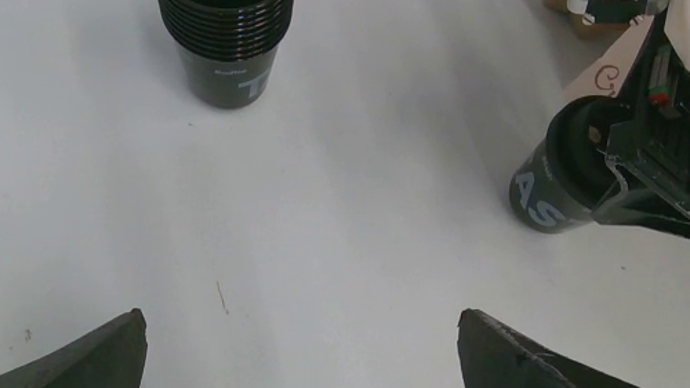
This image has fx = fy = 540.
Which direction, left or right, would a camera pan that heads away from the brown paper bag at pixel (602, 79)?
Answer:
left
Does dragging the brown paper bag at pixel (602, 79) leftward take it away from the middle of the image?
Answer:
no
